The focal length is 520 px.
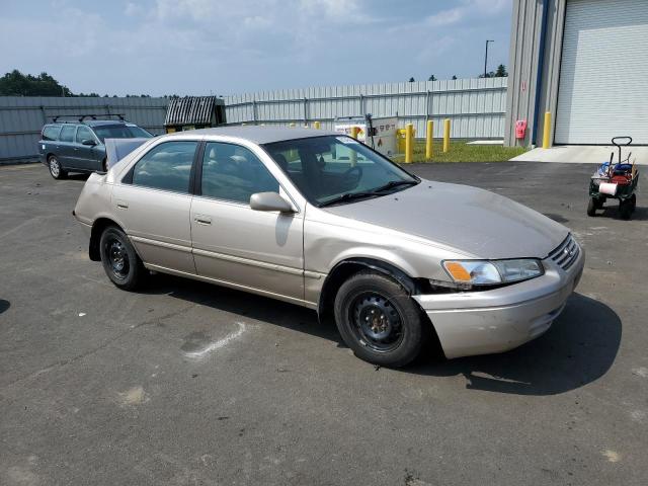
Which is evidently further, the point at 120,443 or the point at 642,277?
the point at 642,277

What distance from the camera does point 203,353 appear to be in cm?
394

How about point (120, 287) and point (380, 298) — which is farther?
point (120, 287)

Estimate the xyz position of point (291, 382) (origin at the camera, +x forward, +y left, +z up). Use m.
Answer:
(3.49, 0.22, -0.93)

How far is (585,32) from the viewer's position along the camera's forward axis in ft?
57.8

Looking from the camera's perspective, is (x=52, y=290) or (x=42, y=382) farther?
(x=52, y=290)

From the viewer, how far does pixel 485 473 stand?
8.39 ft

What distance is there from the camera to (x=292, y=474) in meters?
2.61

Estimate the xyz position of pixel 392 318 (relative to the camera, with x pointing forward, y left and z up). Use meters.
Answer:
(3.45, -0.45, -0.50)

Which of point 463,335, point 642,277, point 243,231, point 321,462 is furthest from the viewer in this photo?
point 642,277

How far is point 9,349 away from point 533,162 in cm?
1427

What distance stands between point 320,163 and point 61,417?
8.61ft

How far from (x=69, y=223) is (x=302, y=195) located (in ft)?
21.9

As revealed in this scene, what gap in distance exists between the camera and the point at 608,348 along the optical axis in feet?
12.2

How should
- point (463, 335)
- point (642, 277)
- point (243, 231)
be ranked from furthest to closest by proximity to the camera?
point (642, 277)
point (243, 231)
point (463, 335)

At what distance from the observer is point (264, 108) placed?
28.4 meters

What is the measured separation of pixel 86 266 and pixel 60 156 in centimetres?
1056

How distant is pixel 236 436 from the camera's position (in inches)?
115

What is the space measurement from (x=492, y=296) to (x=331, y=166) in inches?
74.7

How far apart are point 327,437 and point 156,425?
1016 millimetres

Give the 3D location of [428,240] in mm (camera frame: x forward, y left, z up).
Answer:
(3293, -663, 16)

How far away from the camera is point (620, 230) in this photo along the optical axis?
7.05m

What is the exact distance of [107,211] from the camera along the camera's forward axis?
512 centimetres
